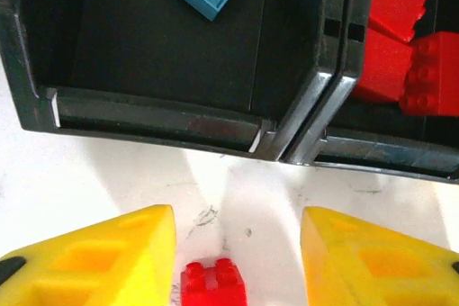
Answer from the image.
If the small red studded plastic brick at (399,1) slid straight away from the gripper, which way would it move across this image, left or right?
Right
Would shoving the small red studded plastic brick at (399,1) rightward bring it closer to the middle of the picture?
No
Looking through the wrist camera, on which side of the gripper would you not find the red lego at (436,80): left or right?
Left
